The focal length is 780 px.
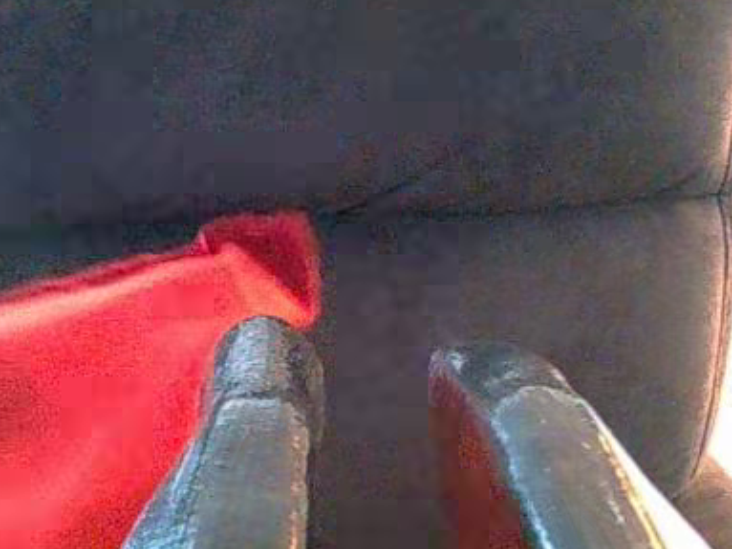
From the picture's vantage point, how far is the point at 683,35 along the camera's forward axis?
0.377m

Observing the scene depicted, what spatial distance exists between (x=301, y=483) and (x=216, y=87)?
0.342m

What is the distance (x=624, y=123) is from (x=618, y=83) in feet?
0.062

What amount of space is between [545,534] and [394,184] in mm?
339

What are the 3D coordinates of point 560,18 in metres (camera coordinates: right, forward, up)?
(0.086, 0.368, 0.114)

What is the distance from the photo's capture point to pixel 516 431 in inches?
2.69

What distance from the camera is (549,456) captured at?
6.5 centimetres

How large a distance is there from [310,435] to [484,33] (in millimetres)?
328

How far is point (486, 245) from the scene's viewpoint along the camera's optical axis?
0.402m

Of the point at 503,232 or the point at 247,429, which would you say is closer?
the point at 247,429

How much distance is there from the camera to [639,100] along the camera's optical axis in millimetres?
382

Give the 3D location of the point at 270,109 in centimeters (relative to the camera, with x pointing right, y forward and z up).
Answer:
(-4.7, 38.0, 7.9)

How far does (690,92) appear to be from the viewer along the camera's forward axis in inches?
15.15

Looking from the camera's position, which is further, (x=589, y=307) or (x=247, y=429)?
(x=589, y=307)

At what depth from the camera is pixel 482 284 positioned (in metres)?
0.403

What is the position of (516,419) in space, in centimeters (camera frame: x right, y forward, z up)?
(1.3, 7.0, -1.3)

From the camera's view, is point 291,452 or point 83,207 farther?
point 83,207

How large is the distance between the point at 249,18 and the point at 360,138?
7.6cm

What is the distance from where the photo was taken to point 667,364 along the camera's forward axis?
41.5 centimetres

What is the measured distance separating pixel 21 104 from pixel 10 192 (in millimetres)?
50

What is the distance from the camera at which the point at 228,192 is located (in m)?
0.400
